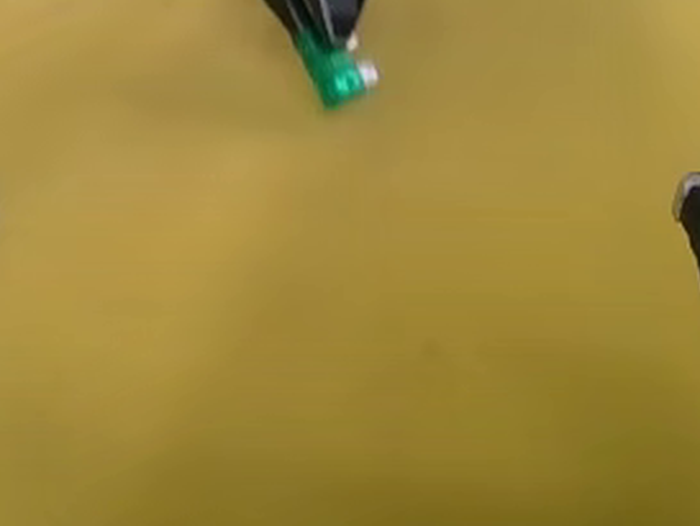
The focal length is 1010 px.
What distance is there between the point at (x=250, y=191) and the point at (x=626, y=93) in centimetres? No need to be exact. Number only.
9
What distance is there between the point at (x=362, y=206) and the point at (x=180, y=44) in centimetres? No need to be exact. Number only.
8
What distance is there between the point at (x=288, y=88) and the point at (x=221, y=322) in centimetres? No need to be exact. Number only.
8
Quick one: depth of the point at (x=362, y=206) in centimetres? No need to be exact. Number only.
21
What is the depth value of the point at (x=288, y=88) in centimetres? No need to be exact. Number only.
24
what depth is the point at (x=221, y=322) at
Measure in centimetres. No need to be exact. Number only.
18
10 centimeters — is the point at (x=250, y=191) closer than that to the camera? Reply YES or NO.
NO
How far does the camera sit from the point at (x=180, y=44) in centimetres? No need to be exact. Number only.
26
